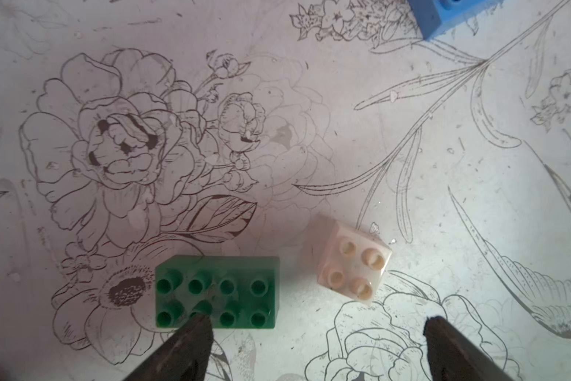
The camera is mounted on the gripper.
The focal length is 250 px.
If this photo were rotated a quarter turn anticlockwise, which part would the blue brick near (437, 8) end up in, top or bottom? top
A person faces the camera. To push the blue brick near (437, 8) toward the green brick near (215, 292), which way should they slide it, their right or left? right
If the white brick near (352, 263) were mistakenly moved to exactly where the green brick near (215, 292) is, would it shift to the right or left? left
